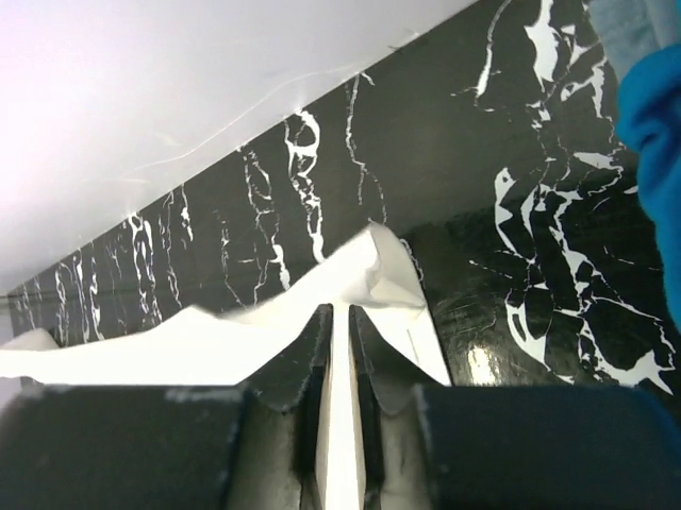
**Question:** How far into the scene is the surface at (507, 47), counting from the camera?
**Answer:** Measured from the camera, the surface at (507, 47) is 162 millimetres away.

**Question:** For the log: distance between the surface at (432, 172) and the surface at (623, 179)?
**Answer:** The Euclidean distance from the surface at (432, 172) to the surface at (623, 179) measures 73 millimetres.

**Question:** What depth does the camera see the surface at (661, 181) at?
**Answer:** The depth of the surface at (661, 181) is 92 millimetres.

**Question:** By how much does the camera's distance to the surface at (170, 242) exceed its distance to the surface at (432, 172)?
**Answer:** Taking the surface at (432, 172) as the reference, the surface at (170, 242) is farther away by 151 millimetres.

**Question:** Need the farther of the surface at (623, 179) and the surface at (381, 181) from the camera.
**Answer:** Ranking the surface at (623, 179) and the surface at (381, 181) by depth, the farther comes out as the surface at (381, 181).

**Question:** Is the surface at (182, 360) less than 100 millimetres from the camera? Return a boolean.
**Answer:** false

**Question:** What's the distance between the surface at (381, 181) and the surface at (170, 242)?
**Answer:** Straight-line distance, the surface at (381, 181) to the surface at (170, 242): 210 millimetres.

